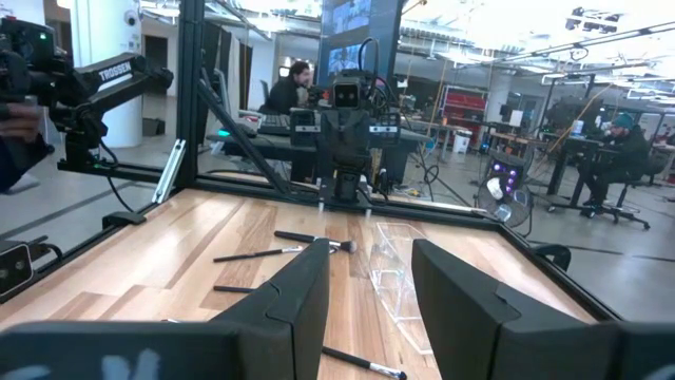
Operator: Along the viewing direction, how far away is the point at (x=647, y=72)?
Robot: 4114 mm.
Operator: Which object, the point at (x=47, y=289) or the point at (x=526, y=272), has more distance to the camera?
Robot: The point at (x=526, y=272).
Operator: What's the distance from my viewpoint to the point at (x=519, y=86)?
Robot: 4457 mm.
